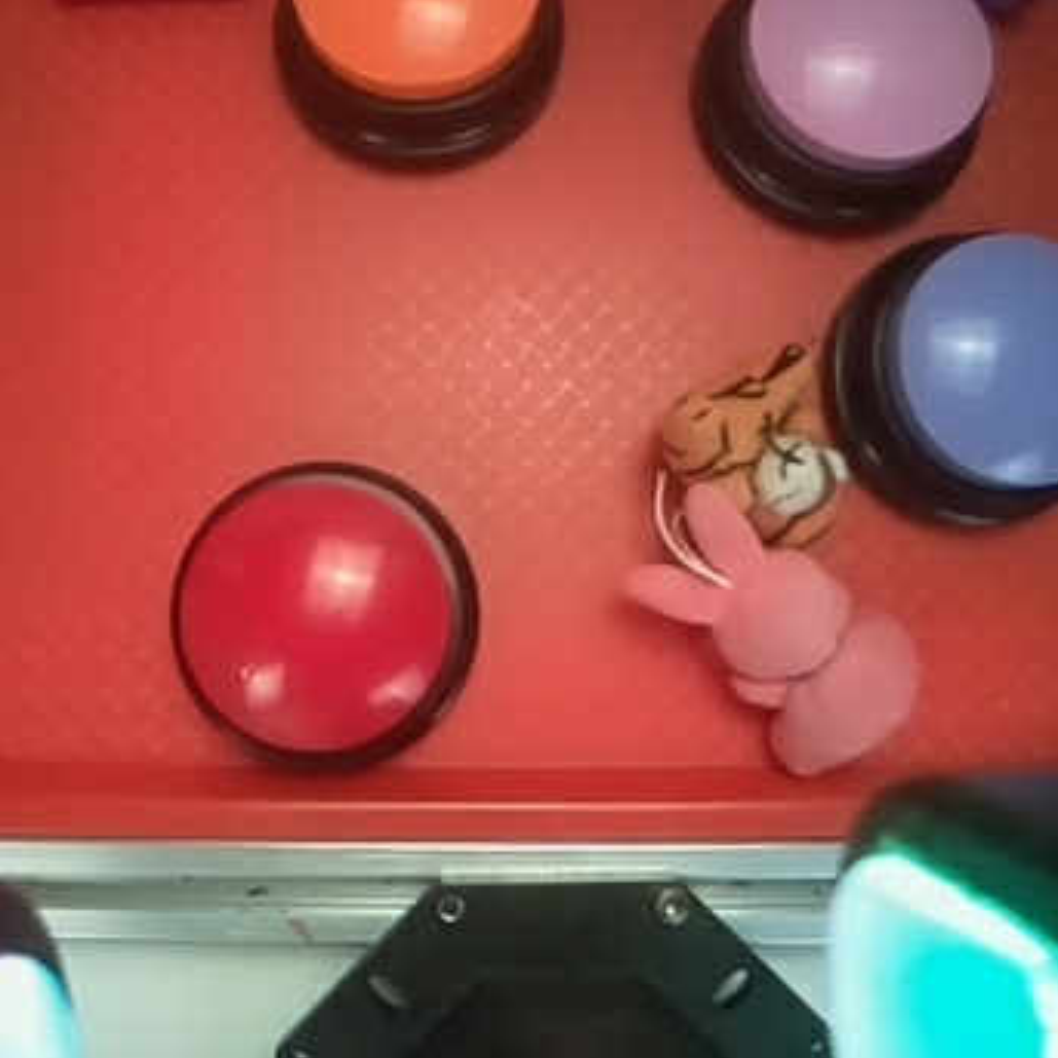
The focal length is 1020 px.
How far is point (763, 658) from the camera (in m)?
0.280
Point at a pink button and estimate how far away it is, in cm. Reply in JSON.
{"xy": [862, 57], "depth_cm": 27.3}
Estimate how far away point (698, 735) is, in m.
0.292
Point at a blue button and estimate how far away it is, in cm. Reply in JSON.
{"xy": [1004, 365], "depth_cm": 26.8}
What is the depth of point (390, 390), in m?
0.299
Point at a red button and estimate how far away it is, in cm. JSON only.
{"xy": [322, 615], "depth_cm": 26.1}
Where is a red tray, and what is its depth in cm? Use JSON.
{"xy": [20, 347], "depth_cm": 29.9}
